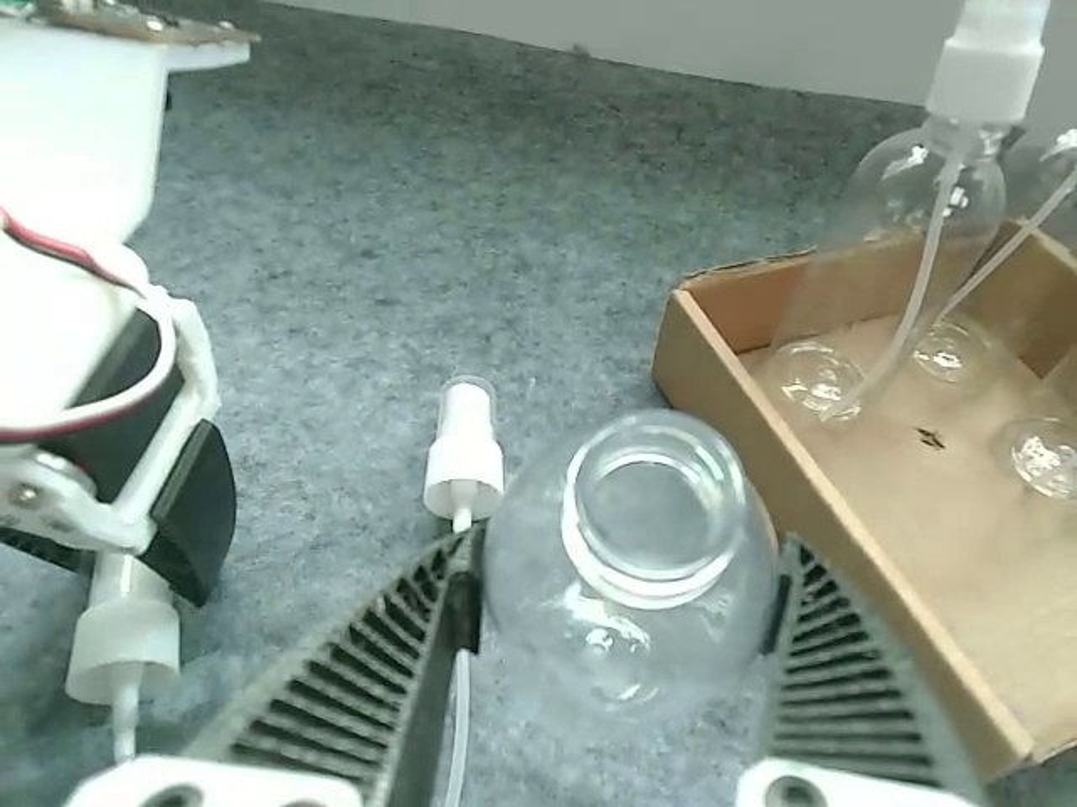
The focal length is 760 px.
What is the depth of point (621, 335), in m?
0.280
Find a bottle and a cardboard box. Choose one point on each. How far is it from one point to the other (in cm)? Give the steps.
Bottle: pixel (917, 217), depth ≈ 20.8 cm
Cardboard box: pixel (963, 555), depth ≈ 23.4 cm
Offset in the image plane ≈ 10.1 cm
Depth offset = 23.4 − 20.8 = 2.6 cm
Total distance = √(offset in the image plane² + depth offset²) = √(10.1² + 2.6²) = 10.4 cm
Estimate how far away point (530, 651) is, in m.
0.114
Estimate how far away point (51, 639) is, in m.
0.188
